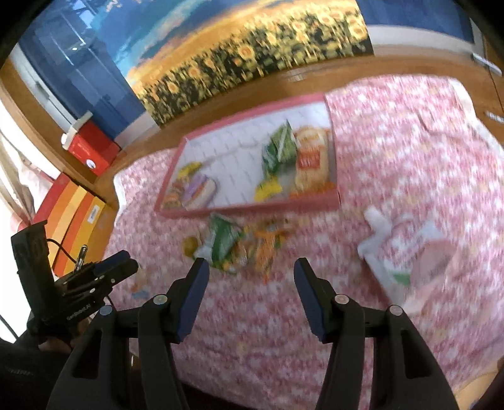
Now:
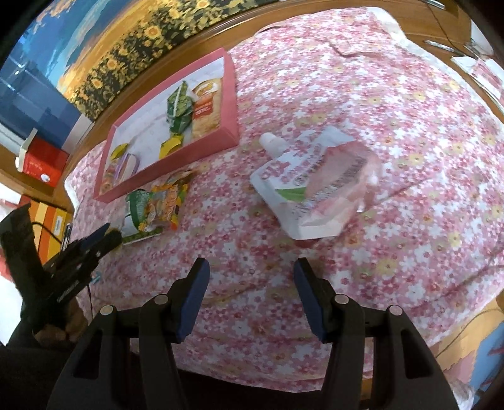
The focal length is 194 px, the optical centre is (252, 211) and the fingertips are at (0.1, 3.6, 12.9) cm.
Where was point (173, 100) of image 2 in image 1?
[277, 140]
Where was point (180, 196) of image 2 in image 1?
[276, 246]
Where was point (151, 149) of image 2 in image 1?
[234, 179]
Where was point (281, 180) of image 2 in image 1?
[393, 264]
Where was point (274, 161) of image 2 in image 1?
[387, 243]
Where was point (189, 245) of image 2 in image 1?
[280, 297]
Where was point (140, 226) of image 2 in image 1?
[225, 265]
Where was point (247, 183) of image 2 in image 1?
[350, 251]
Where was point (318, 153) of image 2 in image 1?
[419, 244]
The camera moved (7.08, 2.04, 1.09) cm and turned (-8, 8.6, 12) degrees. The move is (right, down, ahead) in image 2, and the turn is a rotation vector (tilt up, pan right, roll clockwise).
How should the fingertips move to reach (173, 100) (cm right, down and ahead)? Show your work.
Same point in image 1: (277, 140)
Lens distortion: too large to triangulate
Estimated depth: about 18.6 cm
Right of the camera: about -9.3 cm
Down from the camera: about -13.0 cm
From the fingertips = (right, down, depth) - fingertips = (-9.3, -13.0, 18.6) - (0.1, 3.6, 12.9) = (-9.4, -16.6, 5.7) cm
Between the fingers? no
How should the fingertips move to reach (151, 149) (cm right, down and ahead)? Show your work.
Same point in image 1: (234, 179)
Lens distortion: too large to triangulate
Estimated depth: about 24.6 cm
Right of the camera: about -14.7 cm
Down from the camera: about -9.1 cm
From the fingertips = (right, down, depth) - fingertips = (-14.7, -9.1, 24.6) - (0.1, 3.6, 12.9) = (-14.8, -12.7, 11.7) cm
Between the fingers? no
